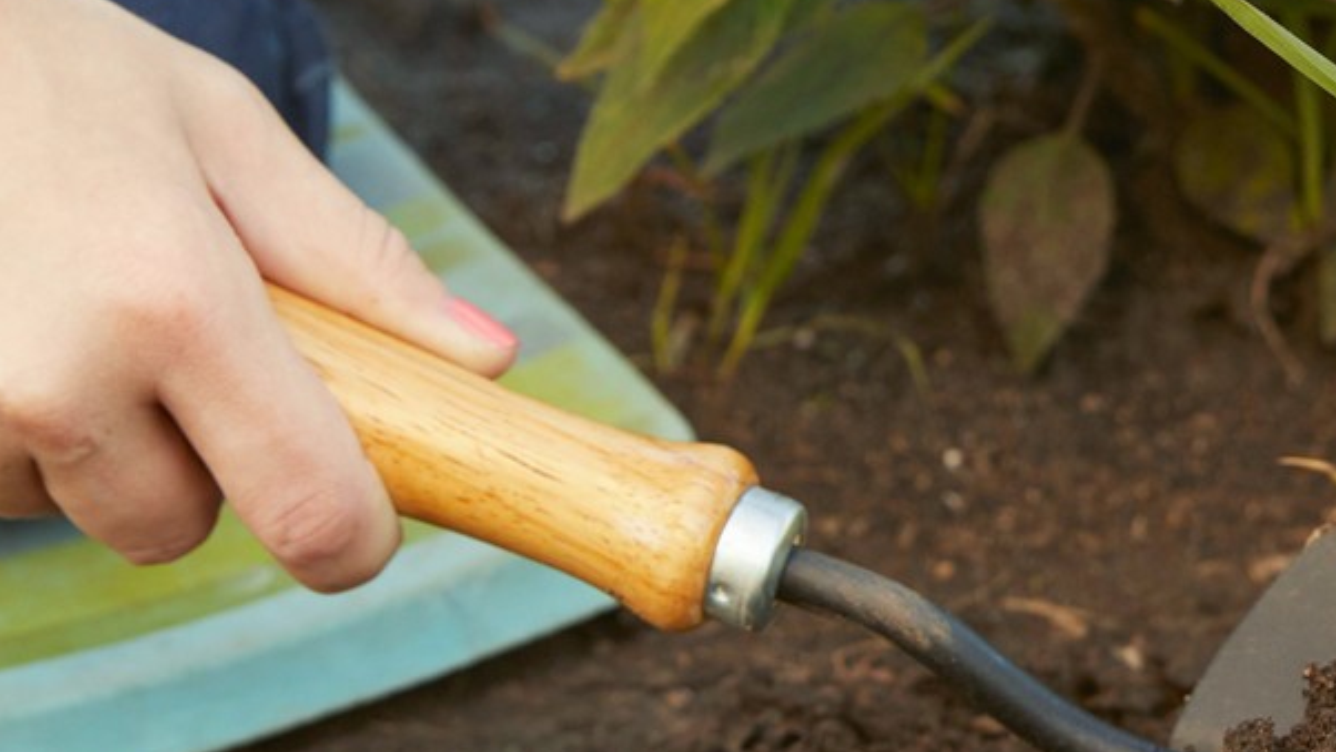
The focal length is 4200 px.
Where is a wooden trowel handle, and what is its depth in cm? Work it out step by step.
Location: (540, 471)
Edge pixels: (274, 307), (766, 582)
Apparent size = √((766 - 274)² + (582 - 307)²) = 564 px
Real size ≈ 8.3 cm
Depth = focal length · real size / apparent size = 4200 · 8.3 / 564 = 61.8 cm
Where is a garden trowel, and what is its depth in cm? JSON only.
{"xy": [760, 566], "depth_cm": 62.1}
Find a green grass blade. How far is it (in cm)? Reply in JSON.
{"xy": [1232, 3], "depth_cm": 58.4}
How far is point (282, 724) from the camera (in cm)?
77.7
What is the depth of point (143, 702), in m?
0.775
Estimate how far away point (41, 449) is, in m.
0.588
